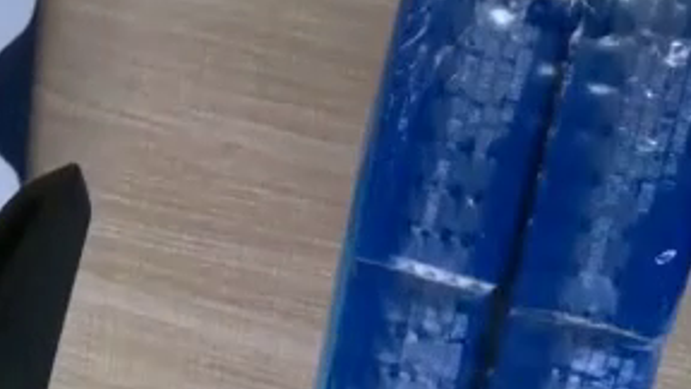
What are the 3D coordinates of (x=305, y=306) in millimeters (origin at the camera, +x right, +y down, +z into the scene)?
(-15, 41, 291)

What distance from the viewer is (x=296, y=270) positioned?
0.952ft

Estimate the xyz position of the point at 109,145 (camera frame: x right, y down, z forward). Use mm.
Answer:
(-89, -19, 296)

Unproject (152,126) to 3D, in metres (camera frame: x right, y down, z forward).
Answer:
(-0.072, -0.025, 0.293)

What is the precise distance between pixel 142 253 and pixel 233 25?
0.303 ft

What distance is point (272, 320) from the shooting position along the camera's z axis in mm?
294

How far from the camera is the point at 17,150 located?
291 mm

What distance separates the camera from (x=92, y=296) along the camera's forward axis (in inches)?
12.02

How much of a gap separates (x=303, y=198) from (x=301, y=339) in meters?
0.05

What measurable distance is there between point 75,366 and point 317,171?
126 millimetres

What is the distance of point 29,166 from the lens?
0.30m

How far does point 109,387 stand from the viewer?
30.8 centimetres

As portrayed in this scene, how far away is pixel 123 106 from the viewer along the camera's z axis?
11.56 inches

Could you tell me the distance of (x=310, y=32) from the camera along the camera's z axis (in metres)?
0.28

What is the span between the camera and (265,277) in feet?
0.96
